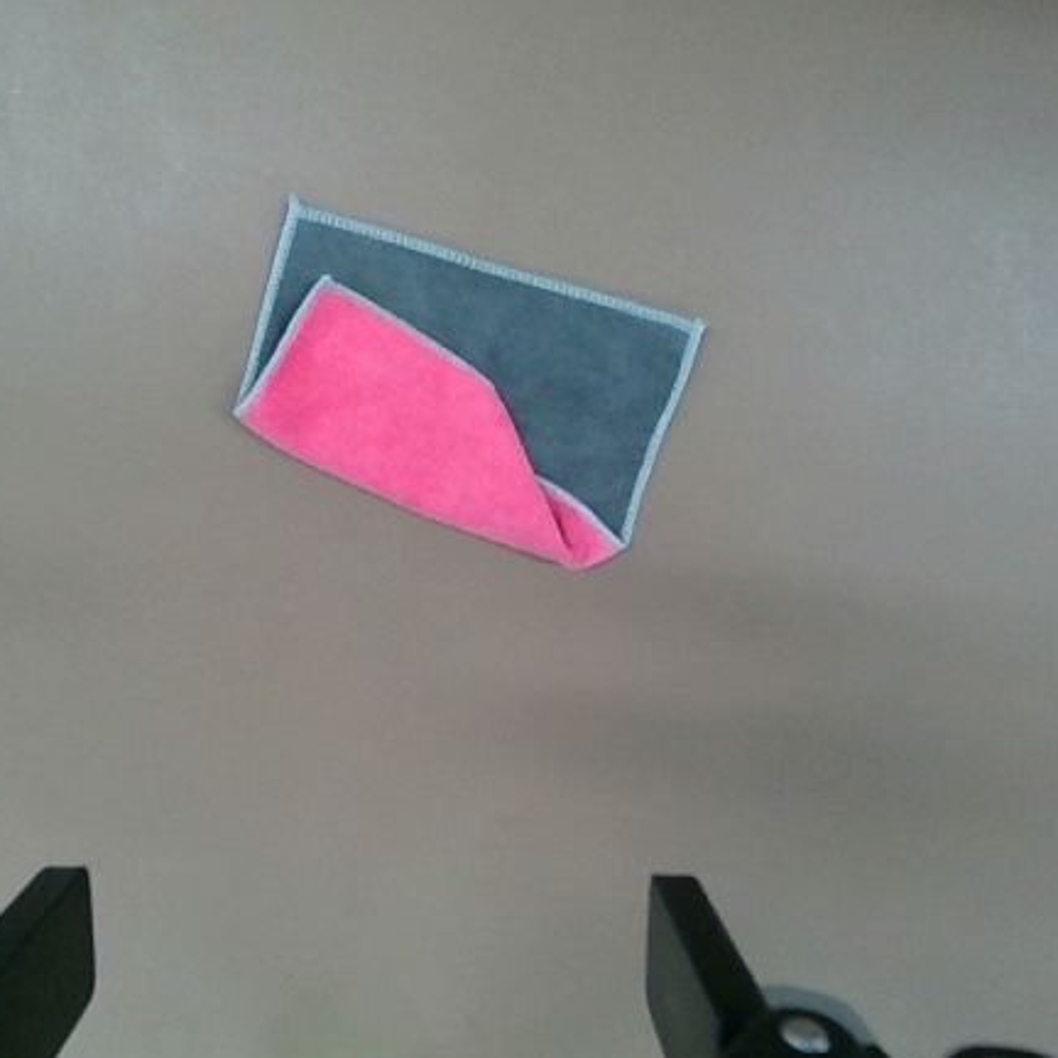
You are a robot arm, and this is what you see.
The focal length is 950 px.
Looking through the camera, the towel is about 546 millimetres away.
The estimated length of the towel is 242 millimetres.
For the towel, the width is 147 millimetres.
